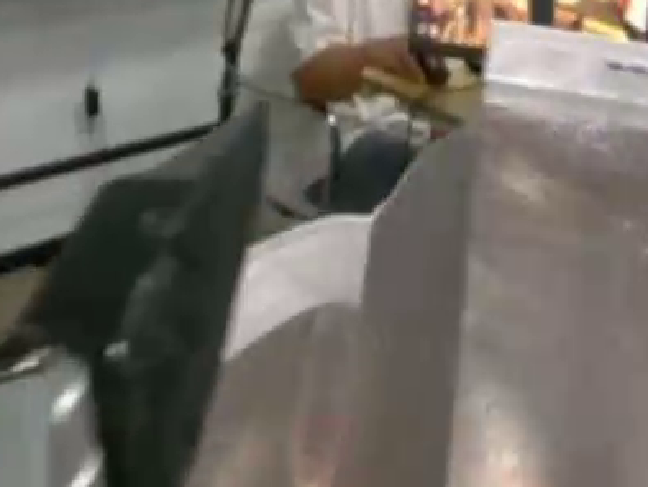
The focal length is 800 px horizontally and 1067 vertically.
[request] So how far away from us is point (369, 131) in this picture, in inches? Answer in a sentence.
[reply] I'd say 80.3 in.
[request] So how far away from us is the bag at pixel (630, 348) in this picture, in inches? Answer in a sentence.
[reply] I'd say 16.4 in.
[request] So how far away from us is point (38, 104) in this picture, in inches? Answer in a sentence.
[reply] I'd say 118.3 in.
[request] So how far away from us is point (497, 281) in this picture, in inches? Answer in a sentence.
[reply] I'd say 17.1 in.
[request] So how far away from us is point (104, 117) in this picture, in inches? Answer in a sentence.
[reply] I'd say 124.7 in.
